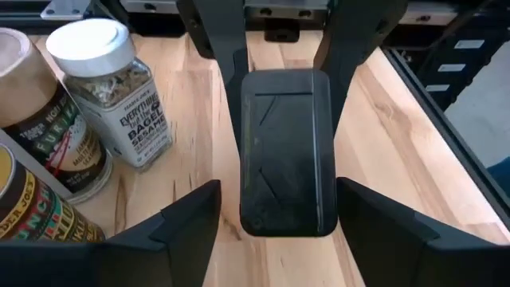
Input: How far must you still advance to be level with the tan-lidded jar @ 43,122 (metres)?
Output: 0.043 m in the pointing direction.
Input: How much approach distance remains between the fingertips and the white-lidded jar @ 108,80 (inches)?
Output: 2.4 in ahead.
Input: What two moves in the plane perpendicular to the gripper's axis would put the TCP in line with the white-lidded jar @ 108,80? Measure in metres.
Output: The gripper should go 0.099 m to the left and 0.040 m up.
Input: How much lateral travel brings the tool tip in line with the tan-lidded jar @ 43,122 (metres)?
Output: 0.130 m to the left, more or less.
